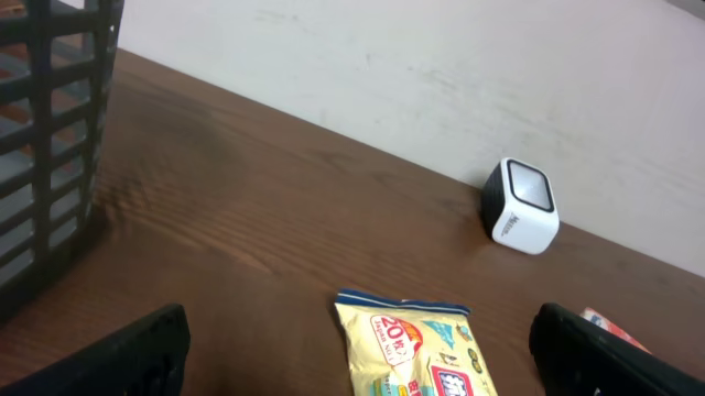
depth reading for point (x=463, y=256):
0.448 meters
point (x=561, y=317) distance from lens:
0.082 meters
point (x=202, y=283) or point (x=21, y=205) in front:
Point (x=21, y=205)
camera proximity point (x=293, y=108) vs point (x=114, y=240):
Point (x=114, y=240)
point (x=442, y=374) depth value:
0.248 meters
